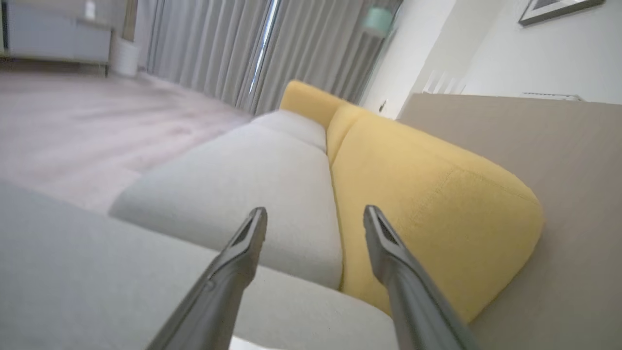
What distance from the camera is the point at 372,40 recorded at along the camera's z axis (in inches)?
121.84

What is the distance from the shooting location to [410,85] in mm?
1588

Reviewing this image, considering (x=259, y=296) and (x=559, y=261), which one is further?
(x=559, y=261)

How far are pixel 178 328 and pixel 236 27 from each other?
3.853 metres

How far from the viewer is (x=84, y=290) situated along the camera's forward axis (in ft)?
0.862

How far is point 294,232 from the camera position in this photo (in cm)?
59.6

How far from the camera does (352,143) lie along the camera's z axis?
1211mm

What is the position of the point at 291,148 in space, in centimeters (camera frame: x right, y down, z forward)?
(-10.2, -24.1, 123.5)

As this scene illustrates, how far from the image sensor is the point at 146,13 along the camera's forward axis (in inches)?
113.14

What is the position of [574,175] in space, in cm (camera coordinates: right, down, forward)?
(56.0, -4.2, 48.6)

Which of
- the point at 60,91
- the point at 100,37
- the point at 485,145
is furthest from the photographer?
the point at 100,37

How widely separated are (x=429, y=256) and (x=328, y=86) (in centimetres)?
326.5

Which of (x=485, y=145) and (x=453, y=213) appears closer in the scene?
(x=453, y=213)

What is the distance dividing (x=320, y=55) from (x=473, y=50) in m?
2.157

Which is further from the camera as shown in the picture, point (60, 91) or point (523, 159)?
point (60, 91)

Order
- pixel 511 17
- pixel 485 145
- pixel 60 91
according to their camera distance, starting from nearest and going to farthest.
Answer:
pixel 485 145
pixel 511 17
pixel 60 91

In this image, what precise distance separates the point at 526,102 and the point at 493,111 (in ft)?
0.380

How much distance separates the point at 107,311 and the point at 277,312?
0.204 m

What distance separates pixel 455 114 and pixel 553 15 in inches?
24.62

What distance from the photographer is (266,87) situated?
10.947 ft

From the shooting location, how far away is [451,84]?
1.490 m

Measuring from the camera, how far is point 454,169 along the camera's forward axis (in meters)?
0.467

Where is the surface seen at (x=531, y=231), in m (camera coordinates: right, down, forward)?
(0.442, 0.074, 0.467)
